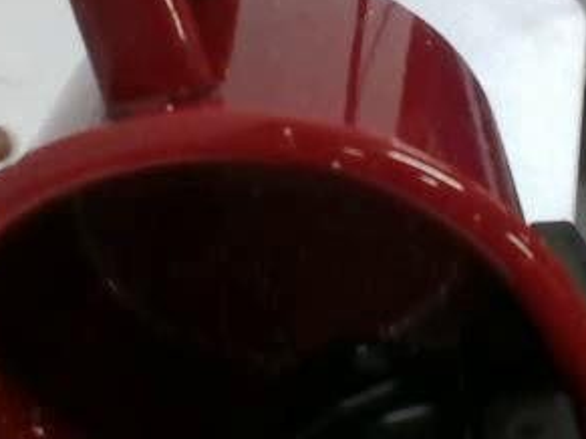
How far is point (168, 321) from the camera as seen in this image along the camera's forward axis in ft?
0.719

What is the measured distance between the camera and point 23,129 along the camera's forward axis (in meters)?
0.522

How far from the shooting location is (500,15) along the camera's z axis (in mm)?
666

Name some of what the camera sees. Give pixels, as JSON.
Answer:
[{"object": "red mug", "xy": [288, 268]}]

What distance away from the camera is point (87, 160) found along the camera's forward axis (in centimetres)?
13.0

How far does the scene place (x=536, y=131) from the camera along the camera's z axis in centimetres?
61.1

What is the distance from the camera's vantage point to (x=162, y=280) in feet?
0.711

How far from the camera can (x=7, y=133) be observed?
290 mm
